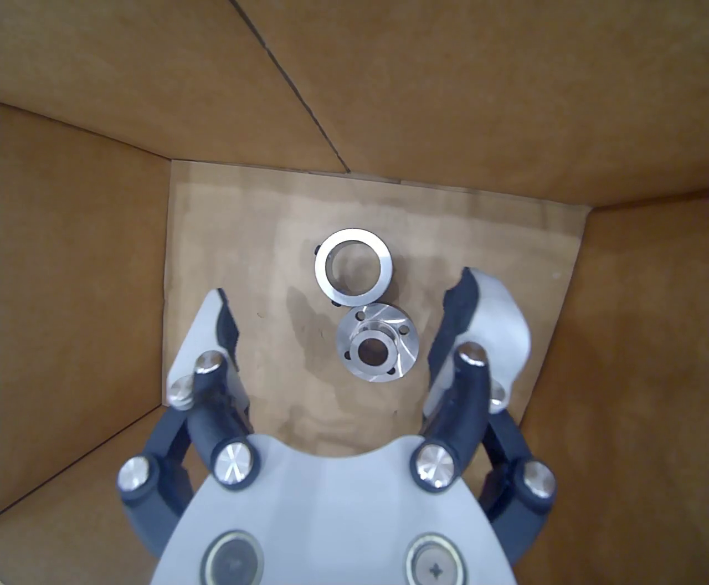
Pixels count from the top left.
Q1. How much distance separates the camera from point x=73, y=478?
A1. 158 mm from the camera.

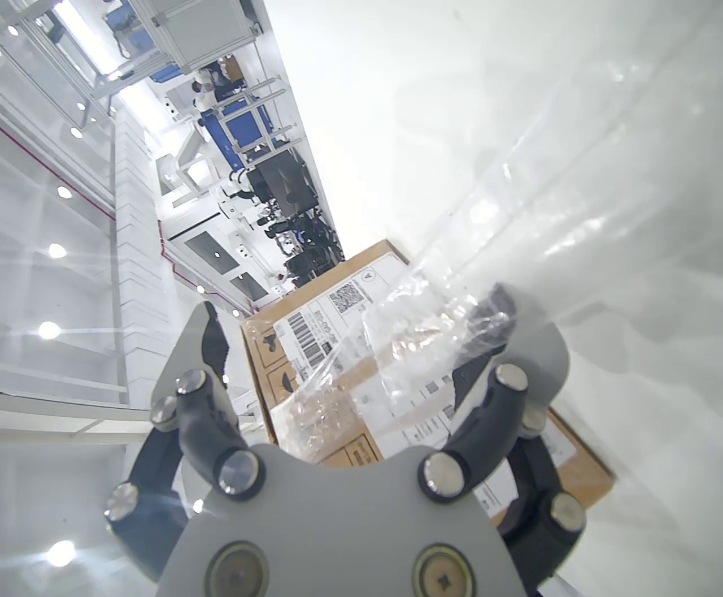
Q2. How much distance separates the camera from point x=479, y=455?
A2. 59 mm from the camera.

